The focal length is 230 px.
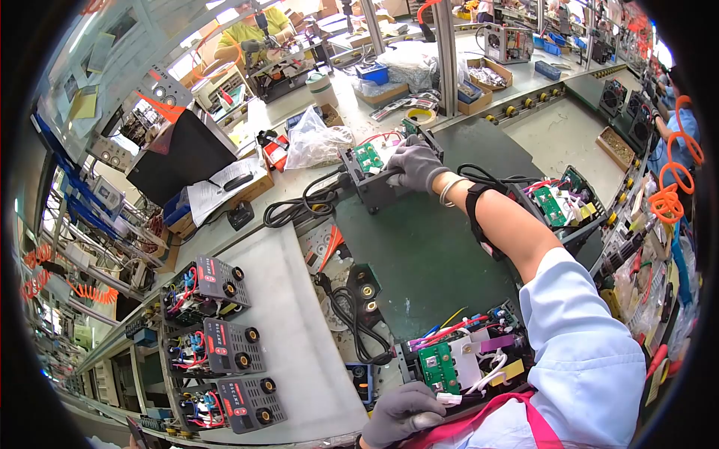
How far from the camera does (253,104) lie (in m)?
1.215

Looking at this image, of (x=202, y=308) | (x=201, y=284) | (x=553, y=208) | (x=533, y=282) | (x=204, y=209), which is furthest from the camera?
(x=204, y=209)

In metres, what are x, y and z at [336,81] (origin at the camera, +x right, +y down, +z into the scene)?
(-0.137, -0.764, 1.107)

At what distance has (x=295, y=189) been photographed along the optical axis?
0.693 m

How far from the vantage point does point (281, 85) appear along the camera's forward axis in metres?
1.183

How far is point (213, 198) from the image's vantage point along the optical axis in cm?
69.7

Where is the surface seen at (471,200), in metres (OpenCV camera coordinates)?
(0.168, -0.030, 0.323)

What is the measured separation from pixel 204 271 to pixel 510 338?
62.6 cm

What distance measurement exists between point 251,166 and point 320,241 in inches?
16.51

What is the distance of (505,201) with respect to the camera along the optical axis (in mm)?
283

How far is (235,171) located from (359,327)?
2.276 ft

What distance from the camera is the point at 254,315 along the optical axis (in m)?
0.499

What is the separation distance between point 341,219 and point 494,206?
38.2 cm

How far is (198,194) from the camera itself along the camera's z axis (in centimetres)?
68.9

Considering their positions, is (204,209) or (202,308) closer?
(202,308)

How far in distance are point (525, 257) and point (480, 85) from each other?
2.510 ft

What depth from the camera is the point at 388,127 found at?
2.373 ft

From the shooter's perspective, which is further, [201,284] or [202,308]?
[202,308]

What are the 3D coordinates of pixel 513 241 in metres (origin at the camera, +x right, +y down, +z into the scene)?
(0.208, 0.030, 0.264)

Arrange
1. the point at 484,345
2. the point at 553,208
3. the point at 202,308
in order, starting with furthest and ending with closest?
the point at 202,308, the point at 553,208, the point at 484,345

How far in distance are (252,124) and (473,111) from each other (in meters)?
1.101

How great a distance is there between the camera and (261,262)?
0.576 metres
